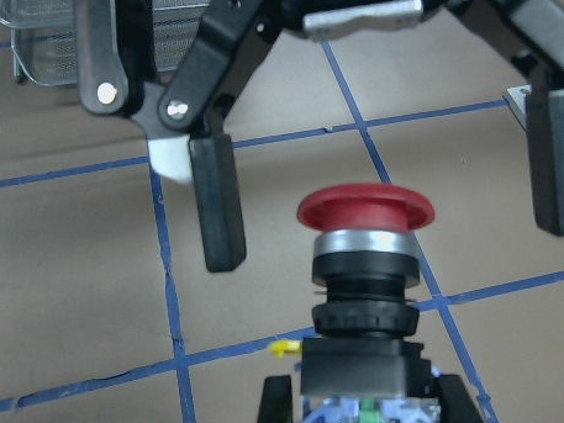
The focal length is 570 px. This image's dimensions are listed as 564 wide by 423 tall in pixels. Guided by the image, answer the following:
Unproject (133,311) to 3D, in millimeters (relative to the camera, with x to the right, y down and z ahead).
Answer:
(-131, 89, 519)

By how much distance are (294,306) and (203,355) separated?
9.1cm

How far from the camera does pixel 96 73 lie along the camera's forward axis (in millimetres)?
141

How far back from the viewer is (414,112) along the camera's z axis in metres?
0.676

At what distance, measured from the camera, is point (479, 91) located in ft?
2.294

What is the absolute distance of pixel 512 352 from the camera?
49.6cm

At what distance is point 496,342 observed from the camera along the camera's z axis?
502 mm

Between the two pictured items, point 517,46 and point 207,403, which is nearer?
point 517,46

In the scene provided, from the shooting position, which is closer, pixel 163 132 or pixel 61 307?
pixel 163 132

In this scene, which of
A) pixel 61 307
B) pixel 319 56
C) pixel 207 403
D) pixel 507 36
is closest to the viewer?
pixel 507 36

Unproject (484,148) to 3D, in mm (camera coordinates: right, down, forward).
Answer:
(232, -72, 642)

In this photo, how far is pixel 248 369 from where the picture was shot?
0.488 meters

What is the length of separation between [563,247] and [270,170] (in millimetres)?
311

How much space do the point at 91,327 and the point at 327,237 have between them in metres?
0.414

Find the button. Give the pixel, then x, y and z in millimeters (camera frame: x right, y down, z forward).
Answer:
[363, 257], at (20, 11, 142)

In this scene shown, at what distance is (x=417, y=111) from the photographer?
26.66 inches

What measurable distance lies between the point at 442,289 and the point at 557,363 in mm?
116

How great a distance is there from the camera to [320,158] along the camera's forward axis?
0.631 m
